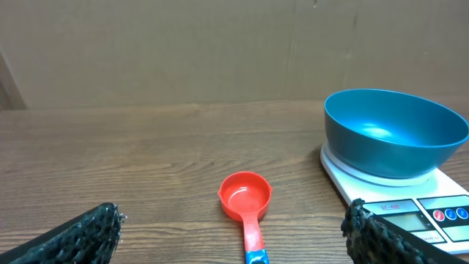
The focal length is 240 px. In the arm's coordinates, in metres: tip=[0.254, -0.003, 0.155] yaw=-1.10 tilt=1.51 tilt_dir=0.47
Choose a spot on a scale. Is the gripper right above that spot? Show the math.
Scale: at (410, 207)
Spot straight below the gripper: below the picture
Gap right in the picture: about 0.210 m
Gap up in the picture: about 0.134 m
Picture right, in the arm's axes = (cos(yaw), sin(yaw)) = (cos(-1.10), sin(-1.10)) = (0.454, -0.891)
Picture up, in the arm's axes = (-sin(yaw), cos(yaw)) = (0.891, 0.454)
Move = gap right * picture right + gap up * picture up = 0.210 * (0.454, -0.891) + 0.134 * (0.891, 0.454) = (0.215, -0.126) m
New position = tip + move = (0.254, -0.003) + (0.215, -0.126) = (0.469, -0.129) m
Length of the move = sqrt(0.215^2 + (-0.126)^2) = 0.249 m
Lined up (within 0.02 m)? 0.249 >= 0.02, so no
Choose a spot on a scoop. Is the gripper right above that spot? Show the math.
Scoop: at (245, 198)
Spot straight below the gripper: below the picture
Gap right in the picture: about 0.014 m
Gap up in the picture: about 0.164 m
Picture right, in the arm's axes = (cos(yaw), sin(yaw)) = (cos(-1.10), sin(-1.10)) = (0.454, -0.891)
Picture up, in the arm's axes = (-sin(yaw), cos(yaw)) = (0.891, 0.454)
Move = gap right * picture right + gap up * picture up = 0.014 * (0.454, -0.891) + 0.164 * (0.891, 0.454) = (0.152, 0.062) m
New position = tip + move = (0.254, -0.003) + (0.152, 0.062) = (0.406, 0.059) m
Length of the move = sqrt(0.152^2 + 0.062^2) = 0.164 m
Lined up (within 0.02 m)? 0.164 >= 0.02, so no
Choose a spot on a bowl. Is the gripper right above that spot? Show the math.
Bowl: at (393, 135)
Spot straight below the gripper: below the picture
Gap right in the picture: about 0.254 m
Gap up in the picture: about 0.261 m
Picture right, in the arm's axes = (cos(yaw), sin(yaw)) = (cos(-1.10), sin(-1.10)) = (0.454, -0.891)
Picture up, in the arm's axes = (-sin(yaw), cos(yaw)) = (0.891, 0.454)
Move = gap right * picture right + gap up * picture up = 0.254 * (0.454, -0.891) + 0.261 * (0.891, 0.454) = (0.348, -0.108) m
New position = tip + move = (0.254, -0.003) + (0.348, -0.108) = (0.602, -0.111) m
Length of the move = sqrt(0.348^2 + (-0.108)^2) = 0.364 m
Lined up (within 0.02 m)? 0.364 >= 0.02, so no
